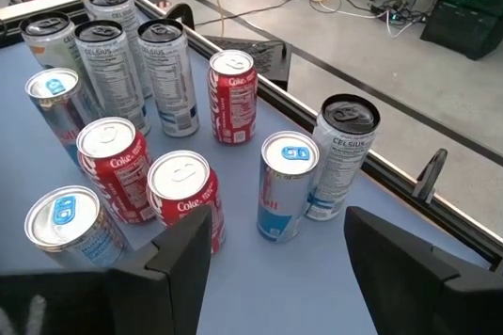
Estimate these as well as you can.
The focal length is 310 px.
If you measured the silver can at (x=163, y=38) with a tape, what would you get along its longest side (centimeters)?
15.7 cm.

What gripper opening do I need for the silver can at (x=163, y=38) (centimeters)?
5.1 cm.

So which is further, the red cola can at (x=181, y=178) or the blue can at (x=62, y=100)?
The blue can.

